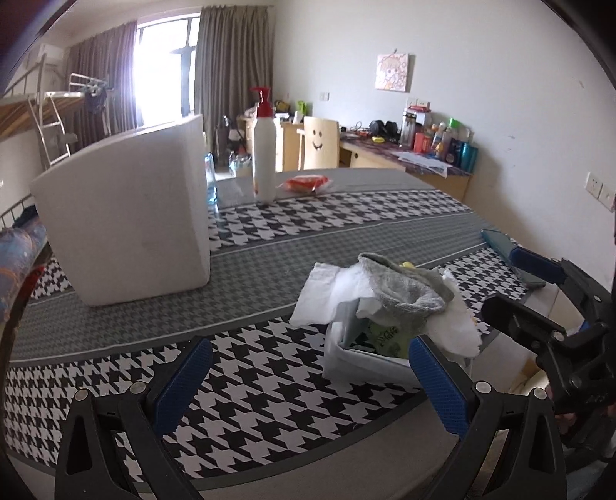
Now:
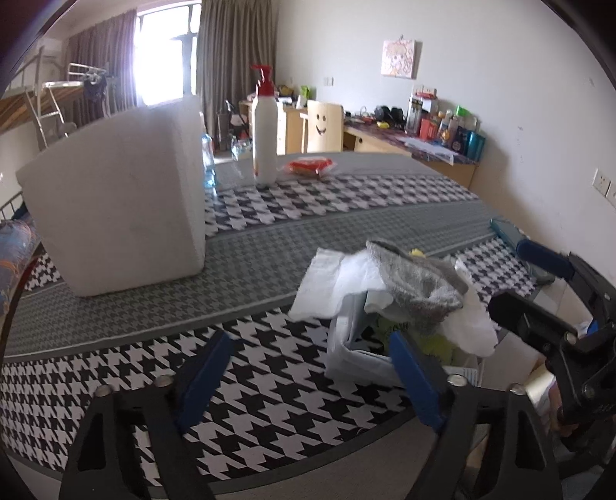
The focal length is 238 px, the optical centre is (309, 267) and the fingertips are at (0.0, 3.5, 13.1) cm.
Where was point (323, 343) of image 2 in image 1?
[320, 347]
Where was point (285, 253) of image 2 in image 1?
[285, 267]
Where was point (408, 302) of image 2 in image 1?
[394, 307]
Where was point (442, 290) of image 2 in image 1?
[427, 297]
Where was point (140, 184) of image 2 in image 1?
[151, 203]
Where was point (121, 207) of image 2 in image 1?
[132, 223]
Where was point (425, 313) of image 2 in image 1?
[409, 317]
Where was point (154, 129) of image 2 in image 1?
[164, 151]
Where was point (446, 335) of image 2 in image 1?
[430, 337]
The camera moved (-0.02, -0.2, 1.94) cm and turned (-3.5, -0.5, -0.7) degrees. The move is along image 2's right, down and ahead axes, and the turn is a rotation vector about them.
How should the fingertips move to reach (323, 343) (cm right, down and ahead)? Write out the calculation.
Same point in image 1: (320, 347)
Lens distortion: too large to triangulate
Depth by eye: about 16.9 cm
Right of the camera = (x - centre x) * depth / focal length = (323 - 309) * 16.9 / 238 = 1.0 cm
Down from the camera = (y - centre y) * depth / focal length = (343 - 267) * 16.9 / 238 = 5.4 cm
From the fingertips = (right, down, depth) - fingertips = (1.0, 5.4, 16.9) - (0.0, 3.5, 13.1) = (1.0, 1.9, 3.8) cm
Between the fingers? no
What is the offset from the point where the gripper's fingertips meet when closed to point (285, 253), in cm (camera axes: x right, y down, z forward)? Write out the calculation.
Same point in image 1: (285, 267)
Lens distortion: small
Corrected for the turn = (285, 267) rotated by (3.5, 0.5, 0.7) degrees = (287, 252)
Parallax in x = 287 - 285 = 2 px, too small to triangulate
Depth by eye: about 24.1 cm
Right of the camera = (x - centre x) * depth / focal length = (285 - 309) * 24.1 / 238 = -2.4 cm
Down from the camera = (y - centre y) * depth / focal length = (253 - 267) * 24.1 / 238 = -1.4 cm
From the fingertips = (right, down, depth) - fingertips = (-2.4, -1.4, 24.1) - (0.0, 3.5, 13.1) = (-2.4, -4.9, 11.0) cm
Between the fingers? no
